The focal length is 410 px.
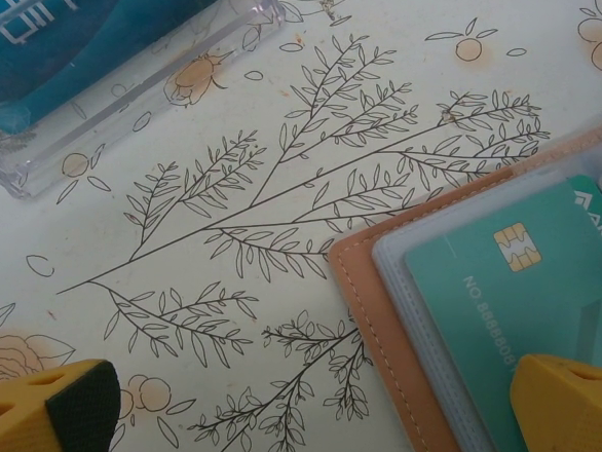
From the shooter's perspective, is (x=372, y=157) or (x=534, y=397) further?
(x=372, y=157)

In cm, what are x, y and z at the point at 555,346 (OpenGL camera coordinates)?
(6.2, -2.9, -9.6)

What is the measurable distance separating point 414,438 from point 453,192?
69mm

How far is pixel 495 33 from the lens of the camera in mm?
129

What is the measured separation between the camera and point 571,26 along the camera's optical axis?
4.98 inches

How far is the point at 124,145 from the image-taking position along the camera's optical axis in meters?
0.132

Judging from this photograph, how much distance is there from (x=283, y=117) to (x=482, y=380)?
0.308 ft

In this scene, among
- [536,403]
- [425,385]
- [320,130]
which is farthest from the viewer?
[320,130]

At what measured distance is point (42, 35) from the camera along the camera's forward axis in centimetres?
11.5

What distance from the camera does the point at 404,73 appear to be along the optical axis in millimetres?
129

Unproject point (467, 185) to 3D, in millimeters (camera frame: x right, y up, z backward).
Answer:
(49, 12, -118)

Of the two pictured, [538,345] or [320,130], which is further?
[320,130]

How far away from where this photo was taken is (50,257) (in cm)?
12.6

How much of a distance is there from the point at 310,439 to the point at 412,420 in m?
0.028

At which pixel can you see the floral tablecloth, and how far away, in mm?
[290,186], 124 mm

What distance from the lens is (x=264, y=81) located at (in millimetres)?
133

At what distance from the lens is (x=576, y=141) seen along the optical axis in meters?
0.118

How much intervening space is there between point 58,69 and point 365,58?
9.5 centimetres
